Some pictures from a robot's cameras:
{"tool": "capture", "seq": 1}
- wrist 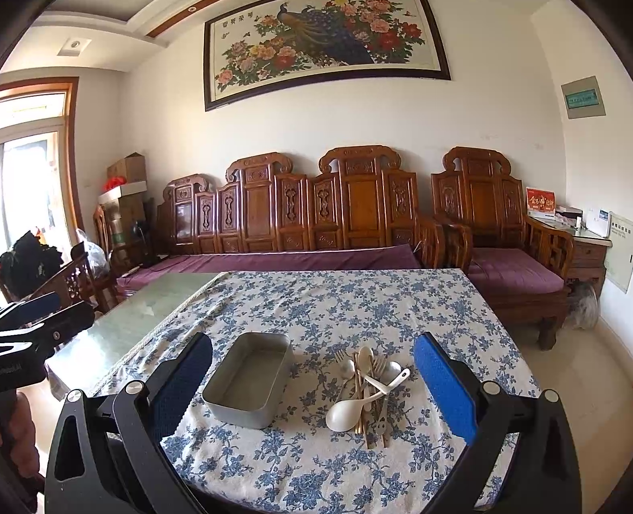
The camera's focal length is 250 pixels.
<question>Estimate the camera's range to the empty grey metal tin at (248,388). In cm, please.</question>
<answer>It's 42.3 cm away.</answer>
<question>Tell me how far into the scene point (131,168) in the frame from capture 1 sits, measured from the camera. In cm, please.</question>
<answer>The camera is 169.4 cm from point (131,168) in the frame from capture 1.</answer>
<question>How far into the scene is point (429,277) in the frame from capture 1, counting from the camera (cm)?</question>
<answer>I'd estimate 79.9 cm.</answer>
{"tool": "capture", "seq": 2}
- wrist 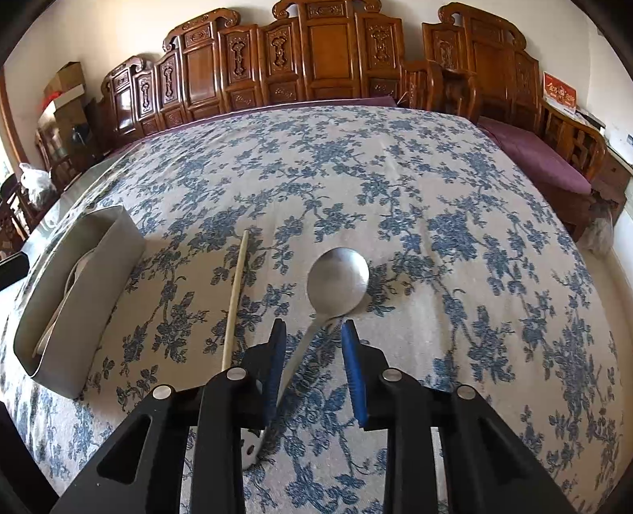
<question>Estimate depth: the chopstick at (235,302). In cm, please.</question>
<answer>Somewhere near 17.3 cm.</answer>
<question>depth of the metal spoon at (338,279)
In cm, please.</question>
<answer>Somewhere near 16.4 cm.</answer>
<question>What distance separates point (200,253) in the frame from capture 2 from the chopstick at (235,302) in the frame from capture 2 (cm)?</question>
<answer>Around 7.6 cm, point to point.</answer>
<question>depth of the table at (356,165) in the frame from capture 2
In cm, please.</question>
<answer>Approximately 29.6 cm.</answer>
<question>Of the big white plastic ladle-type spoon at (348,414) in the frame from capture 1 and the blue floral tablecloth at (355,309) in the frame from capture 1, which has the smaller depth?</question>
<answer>The big white plastic ladle-type spoon is the nearer one.</answer>
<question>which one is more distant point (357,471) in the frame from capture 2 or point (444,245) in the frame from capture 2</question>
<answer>Point (444,245) in the frame from capture 2 lies farther out.</answer>
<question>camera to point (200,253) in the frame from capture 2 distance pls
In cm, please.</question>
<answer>The depth is 21.7 cm.</answer>
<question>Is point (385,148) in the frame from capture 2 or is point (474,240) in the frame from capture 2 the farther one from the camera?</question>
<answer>Point (385,148) in the frame from capture 2 is farther.</answer>
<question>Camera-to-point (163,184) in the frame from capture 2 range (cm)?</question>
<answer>It's roughly 32.8 cm from the lens.</answer>
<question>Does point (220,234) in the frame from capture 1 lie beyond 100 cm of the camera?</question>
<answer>Yep.</answer>
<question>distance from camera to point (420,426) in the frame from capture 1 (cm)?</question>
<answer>That's 30.0 cm.</answer>
